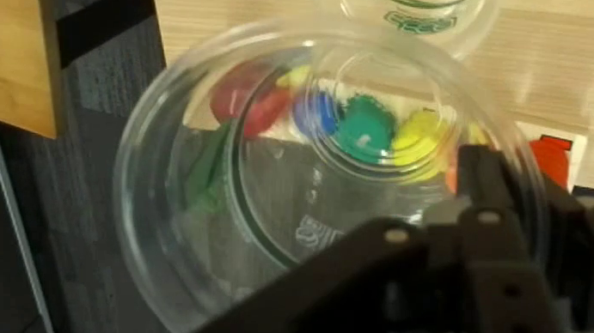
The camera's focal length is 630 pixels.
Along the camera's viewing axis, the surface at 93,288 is 2.27 meters out.
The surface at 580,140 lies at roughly 0.40 meters from the camera.
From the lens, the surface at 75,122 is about 1.88 meters away.
